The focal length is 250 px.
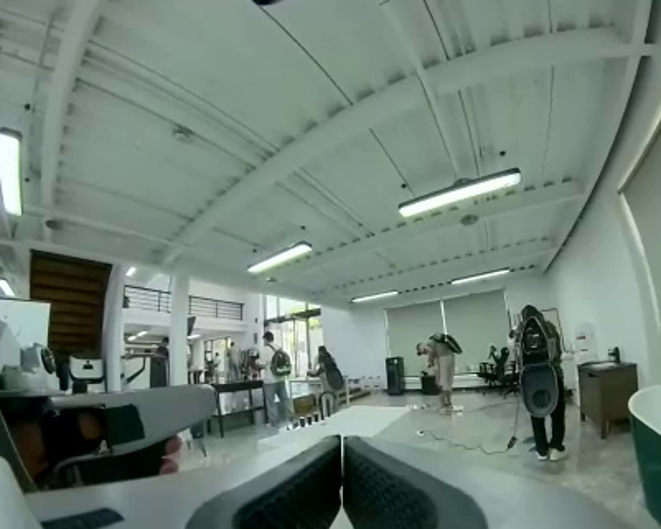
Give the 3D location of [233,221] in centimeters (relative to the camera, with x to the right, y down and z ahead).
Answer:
(-123.6, -57.1, 314.4)

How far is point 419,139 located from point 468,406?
451.0 cm

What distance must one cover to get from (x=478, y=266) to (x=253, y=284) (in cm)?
443.7

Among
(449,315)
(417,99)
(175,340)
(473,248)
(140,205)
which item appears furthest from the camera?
(449,315)

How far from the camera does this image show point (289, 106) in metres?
1.760

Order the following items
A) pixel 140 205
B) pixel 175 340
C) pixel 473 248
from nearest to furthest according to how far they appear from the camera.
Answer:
pixel 140 205
pixel 175 340
pixel 473 248

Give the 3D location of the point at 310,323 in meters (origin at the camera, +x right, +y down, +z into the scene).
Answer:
(-0.440, 1.287, 5.331)

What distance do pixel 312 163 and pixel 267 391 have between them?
11.624ft

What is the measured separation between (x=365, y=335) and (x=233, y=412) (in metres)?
3.103

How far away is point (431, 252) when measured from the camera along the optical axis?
172.22 inches

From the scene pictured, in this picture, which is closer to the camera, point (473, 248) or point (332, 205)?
point (332, 205)

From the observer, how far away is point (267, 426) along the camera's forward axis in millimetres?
3766

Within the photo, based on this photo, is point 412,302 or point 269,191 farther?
point 412,302

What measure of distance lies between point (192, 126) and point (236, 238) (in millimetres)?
1911

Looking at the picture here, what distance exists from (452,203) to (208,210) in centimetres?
286.5

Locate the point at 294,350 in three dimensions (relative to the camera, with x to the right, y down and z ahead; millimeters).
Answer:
(-810, 1853, 5199)

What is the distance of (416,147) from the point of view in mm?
2139

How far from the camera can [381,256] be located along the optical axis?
4.469 metres

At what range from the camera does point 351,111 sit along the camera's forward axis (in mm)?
1746

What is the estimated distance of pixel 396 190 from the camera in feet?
8.950

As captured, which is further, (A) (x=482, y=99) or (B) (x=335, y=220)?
(B) (x=335, y=220)

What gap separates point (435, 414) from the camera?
3.566 meters

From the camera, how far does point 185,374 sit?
10.960ft
